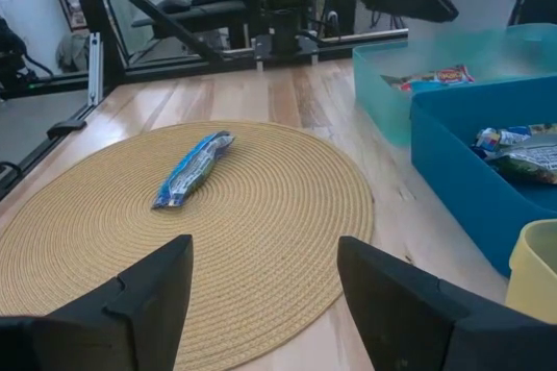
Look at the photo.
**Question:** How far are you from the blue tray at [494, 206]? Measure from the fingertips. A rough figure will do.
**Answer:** 19 centimetres

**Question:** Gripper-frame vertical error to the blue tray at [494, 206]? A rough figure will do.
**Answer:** down by 3 centimetres

